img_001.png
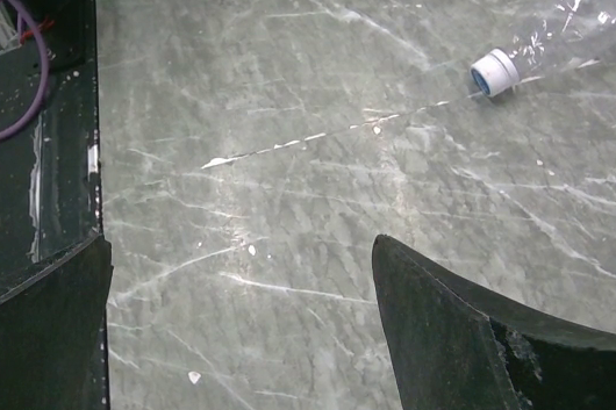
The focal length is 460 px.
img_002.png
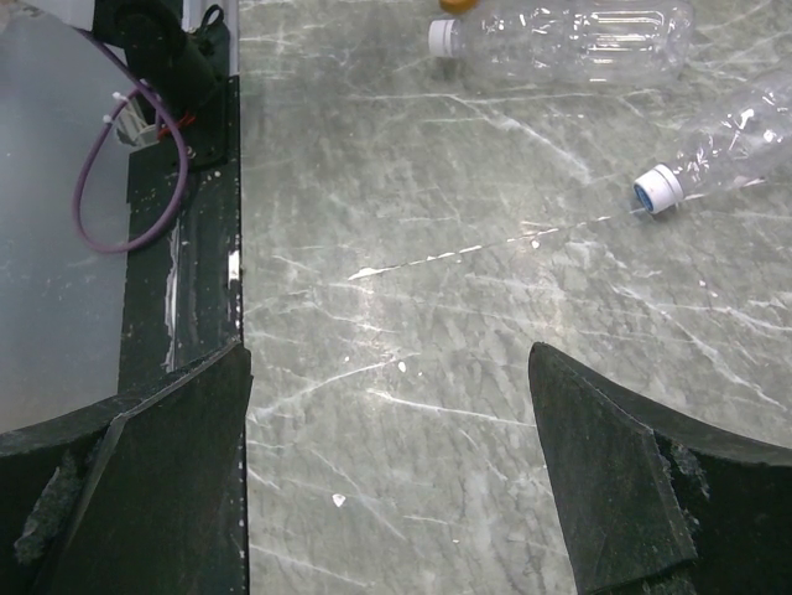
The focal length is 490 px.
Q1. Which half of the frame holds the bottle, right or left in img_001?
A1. Right

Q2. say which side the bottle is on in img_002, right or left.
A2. Right

